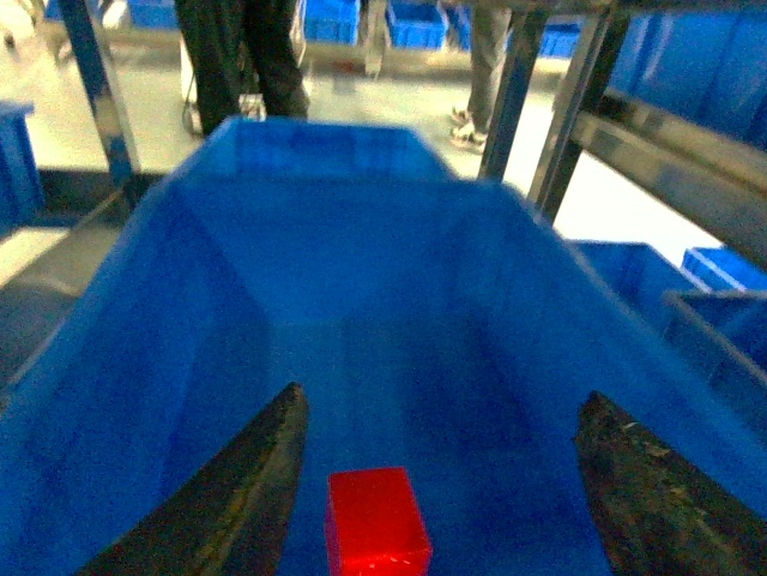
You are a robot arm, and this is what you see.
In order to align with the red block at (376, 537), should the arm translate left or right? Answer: My answer: left.
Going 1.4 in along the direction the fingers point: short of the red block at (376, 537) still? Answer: no
